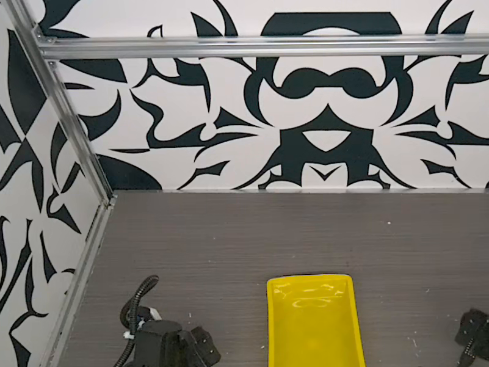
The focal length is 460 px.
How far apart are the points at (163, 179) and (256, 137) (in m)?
0.29
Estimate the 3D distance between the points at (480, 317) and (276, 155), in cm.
67.3
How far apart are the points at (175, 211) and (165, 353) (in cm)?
69.5
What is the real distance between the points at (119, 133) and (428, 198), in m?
0.81
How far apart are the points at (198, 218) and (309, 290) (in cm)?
40.3
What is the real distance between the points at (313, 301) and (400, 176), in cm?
45.2
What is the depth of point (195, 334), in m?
0.78
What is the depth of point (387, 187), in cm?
127.9
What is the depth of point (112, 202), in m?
1.25
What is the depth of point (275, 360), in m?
0.86
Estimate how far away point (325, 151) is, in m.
1.19
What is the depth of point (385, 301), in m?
1.03
